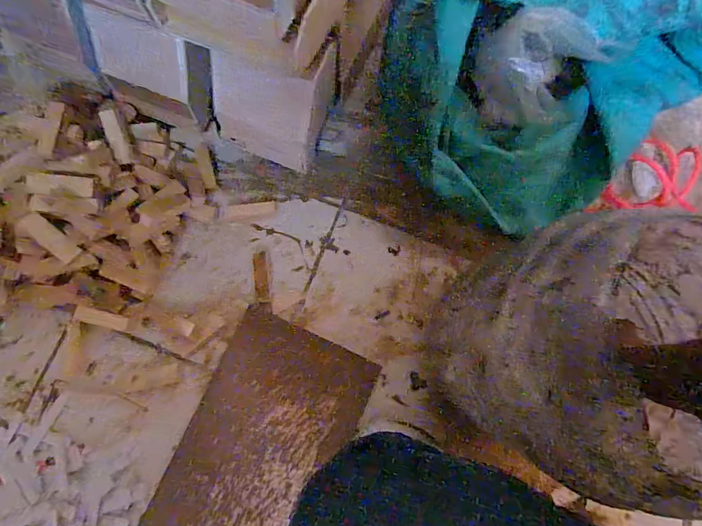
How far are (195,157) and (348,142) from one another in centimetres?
22.7

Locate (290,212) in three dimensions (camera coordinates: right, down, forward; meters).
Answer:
(-0.091, -0.077, 0.611)

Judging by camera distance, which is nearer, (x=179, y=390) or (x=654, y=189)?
(x=179, y=390)

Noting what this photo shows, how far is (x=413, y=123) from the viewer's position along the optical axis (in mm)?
580

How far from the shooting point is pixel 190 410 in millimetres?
561

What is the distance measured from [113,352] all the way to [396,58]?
56.1 centimetres

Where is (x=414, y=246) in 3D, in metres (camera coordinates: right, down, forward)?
(0.094, -0.026, 0.605)

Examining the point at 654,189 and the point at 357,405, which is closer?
the point at 357,405

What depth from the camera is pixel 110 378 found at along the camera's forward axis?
0.559 meters

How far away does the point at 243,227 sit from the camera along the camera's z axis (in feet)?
1.968

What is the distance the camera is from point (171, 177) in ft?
1.921

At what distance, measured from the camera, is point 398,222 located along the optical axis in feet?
2.012

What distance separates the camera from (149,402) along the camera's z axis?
1.838 ft

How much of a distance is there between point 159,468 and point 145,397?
0.094 meters

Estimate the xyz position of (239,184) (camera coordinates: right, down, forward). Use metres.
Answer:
(-0.166, -0.119, 0.602)

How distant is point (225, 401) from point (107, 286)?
22.5cm

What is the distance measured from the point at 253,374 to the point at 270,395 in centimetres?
3.8

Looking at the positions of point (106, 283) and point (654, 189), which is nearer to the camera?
point (106, 283)

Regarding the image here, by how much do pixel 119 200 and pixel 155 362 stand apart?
230mm

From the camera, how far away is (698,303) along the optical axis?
1.300 feet

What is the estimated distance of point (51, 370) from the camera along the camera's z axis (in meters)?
0.548
